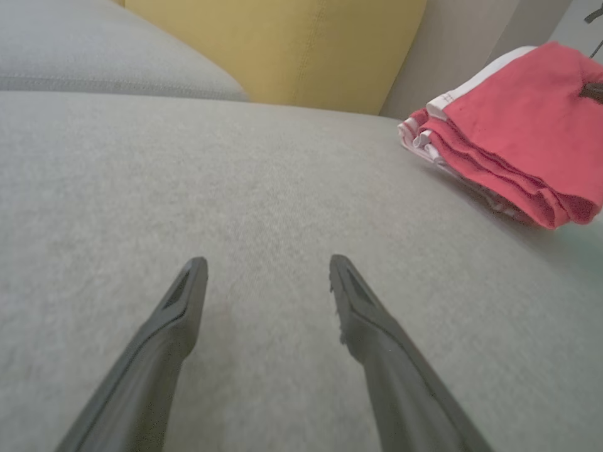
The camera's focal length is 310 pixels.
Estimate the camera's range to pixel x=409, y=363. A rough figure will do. 0.07 m
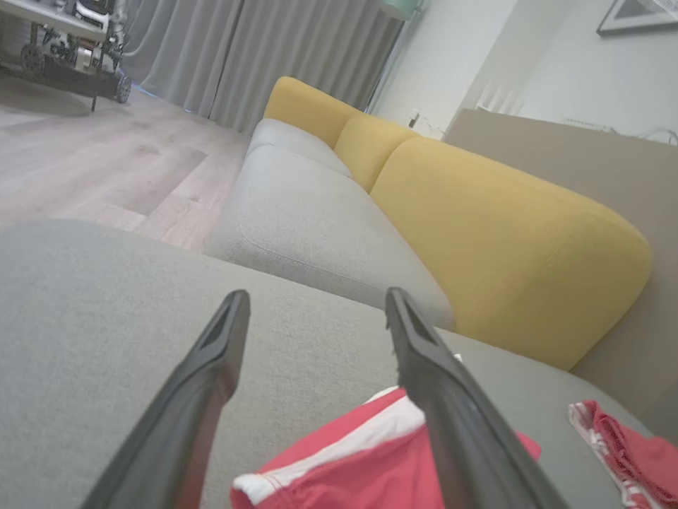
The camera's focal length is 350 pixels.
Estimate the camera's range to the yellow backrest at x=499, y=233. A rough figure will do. 0.85 m
